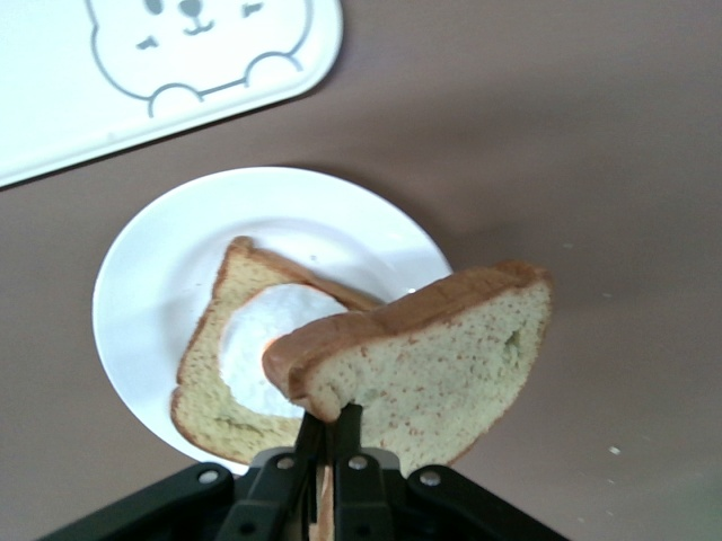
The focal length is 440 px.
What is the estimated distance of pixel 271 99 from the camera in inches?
9.24

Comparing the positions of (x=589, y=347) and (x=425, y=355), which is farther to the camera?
(x=589, y=347)

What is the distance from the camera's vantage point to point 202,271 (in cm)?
27.3

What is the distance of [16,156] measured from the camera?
0.247 metres

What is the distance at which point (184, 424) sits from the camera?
286mm

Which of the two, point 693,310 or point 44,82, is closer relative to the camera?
point 44,82

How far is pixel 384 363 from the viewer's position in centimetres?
15.4

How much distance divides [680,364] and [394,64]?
0.298 metres

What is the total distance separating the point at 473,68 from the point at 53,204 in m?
0.258

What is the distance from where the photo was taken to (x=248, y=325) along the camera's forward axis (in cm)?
26.2

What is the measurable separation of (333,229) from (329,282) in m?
0.040

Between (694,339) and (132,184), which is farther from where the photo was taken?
(694,339)

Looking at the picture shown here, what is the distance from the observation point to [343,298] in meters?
0.273

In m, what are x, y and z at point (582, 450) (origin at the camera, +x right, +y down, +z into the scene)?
(0.180, 0.146, 0.355)

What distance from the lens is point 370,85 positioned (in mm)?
239

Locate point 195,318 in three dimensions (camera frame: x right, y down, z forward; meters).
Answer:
(-0.110, 0.030, 0.285)

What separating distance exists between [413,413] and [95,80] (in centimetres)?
23.6

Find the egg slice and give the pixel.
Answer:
(255, 360)
